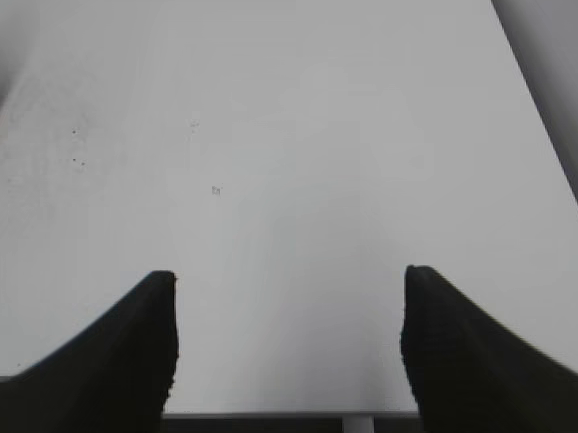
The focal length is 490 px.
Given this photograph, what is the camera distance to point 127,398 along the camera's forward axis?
8.8 centimetres

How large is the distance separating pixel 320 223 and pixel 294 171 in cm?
5.9

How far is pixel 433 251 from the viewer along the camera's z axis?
0.395 m

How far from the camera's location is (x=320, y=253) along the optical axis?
0.391m

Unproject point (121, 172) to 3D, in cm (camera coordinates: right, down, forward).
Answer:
(-14.6, -3.9, 43.3)

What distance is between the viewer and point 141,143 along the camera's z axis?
0.452 meters

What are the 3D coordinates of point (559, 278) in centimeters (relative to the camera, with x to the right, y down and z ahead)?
(21.1, 4.8, 38.4)

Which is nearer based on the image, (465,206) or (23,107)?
(465,206)

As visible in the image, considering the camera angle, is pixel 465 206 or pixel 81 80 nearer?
pixel 465 206

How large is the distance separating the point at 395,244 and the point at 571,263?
140 millimetres

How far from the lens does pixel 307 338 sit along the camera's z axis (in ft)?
1.157

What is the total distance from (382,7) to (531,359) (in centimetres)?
58.0

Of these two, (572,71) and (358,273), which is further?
(572,71)

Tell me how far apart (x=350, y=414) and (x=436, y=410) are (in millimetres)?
247

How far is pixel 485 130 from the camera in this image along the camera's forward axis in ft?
1.552

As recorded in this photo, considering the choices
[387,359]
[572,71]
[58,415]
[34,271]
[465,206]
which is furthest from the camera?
[572,71]

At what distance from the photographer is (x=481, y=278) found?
1.254ft

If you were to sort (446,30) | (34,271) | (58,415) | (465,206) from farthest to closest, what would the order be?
(446,30), (465,206), (34,271), (58,415)

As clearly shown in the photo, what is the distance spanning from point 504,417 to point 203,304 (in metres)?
0.312

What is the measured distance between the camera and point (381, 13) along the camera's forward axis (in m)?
0.579

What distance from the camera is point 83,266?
1.248ft

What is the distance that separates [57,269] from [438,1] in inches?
20.36

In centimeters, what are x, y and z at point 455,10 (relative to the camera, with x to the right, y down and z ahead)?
(20.0, -24.8, 58.6)
